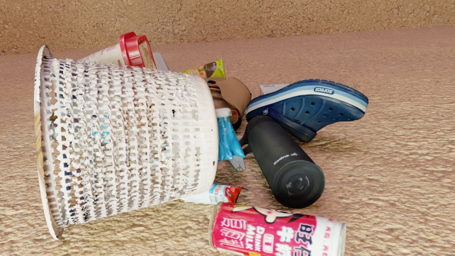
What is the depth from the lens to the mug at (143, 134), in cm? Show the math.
Opposite edges: (146, 107), (146, 168)
Physical size parallel to the image plane ~ 10.7 cm
Size in pixels = 168 - 107 = 61 px
Focal length ~ 410 px
Depth = focal length * physical size / size in pixels = 410 * 10.7 / 61 = 71.9 cm
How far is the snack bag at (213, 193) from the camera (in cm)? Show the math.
Opposite edges: (181, 198), (236, 202)
Physical size parallel to the image plane ~ 7.5 cm
Size in pixels = sqrt((236 - 181)**2 + (202 - 198)**2) = 55 px
Depth = focal length * physical size / size in pixels = 410 * 7.5 / 55 = 55.9 cm
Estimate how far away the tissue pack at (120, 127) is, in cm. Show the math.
Opposite edges: (91, 128), (156, 124)
Physical size parallel to the image plane ~ 13.1 cm
Size in pixels = sqrt((156 - 91)**2 + (128 - 124)**2) = 65 px
Depth = focal length * physical size / size in pixels = 410 * 13.1 / 65 = 82.6 cm
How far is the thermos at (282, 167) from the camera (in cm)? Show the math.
Opposite edges: (246, 125), (316, 200)
Physical size parallel to the image plane ~ 15.9 cm
Size in pixels = sqrt((316 - 246)**2 + (200 - 125)**2) = 103 px
Depth = focal length * physical size / size in pixels = 410 * 15.9 / 103 = 63.3 cm
